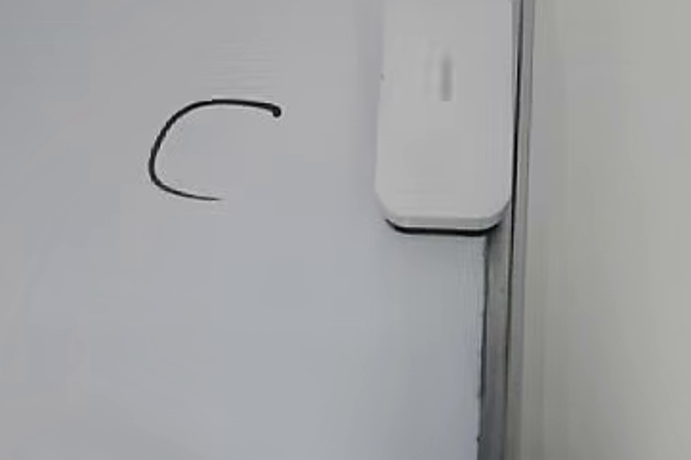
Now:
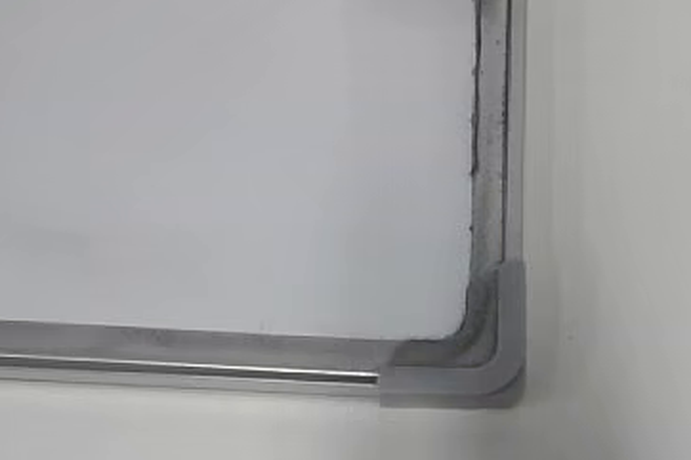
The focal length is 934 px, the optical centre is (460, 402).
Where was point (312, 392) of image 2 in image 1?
out of view
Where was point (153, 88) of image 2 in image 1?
[232, 322]
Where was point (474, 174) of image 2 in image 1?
[481, 395]
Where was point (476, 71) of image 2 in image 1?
[484, 312]
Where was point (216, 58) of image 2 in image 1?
[282, 298]
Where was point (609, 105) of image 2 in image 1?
[589, 339]
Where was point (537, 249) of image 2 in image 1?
[529, 455]
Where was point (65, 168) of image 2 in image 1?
[162, 386]
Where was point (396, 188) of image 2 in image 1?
[419, 405]
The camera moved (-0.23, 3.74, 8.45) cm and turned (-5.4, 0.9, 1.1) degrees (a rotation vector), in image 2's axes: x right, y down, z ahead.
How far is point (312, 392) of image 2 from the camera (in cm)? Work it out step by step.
Match in image 1: out of view, so can't triangulate
Estimated depth ≈ 30.5 cm
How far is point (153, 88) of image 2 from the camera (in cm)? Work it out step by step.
Match in image 1: (232, 322)
Lens distortion: small
With the camera's turn undone = (232, 322) rotated by (5.4, -0.9, -1.1) degrees = (211, 236)
Parallax in y = 236 - 88 = 148 px
Pixels from centre = 236 - 402 = -166 px
Depth = (focal length · move down - pixels from centre · move ahead) / parallax = (934 · 3.74 - (-166) · 8.45) / 148 = (3493.16 - (-1402.7)) / 148 = 4895.86 / 148 = 33.1 cm
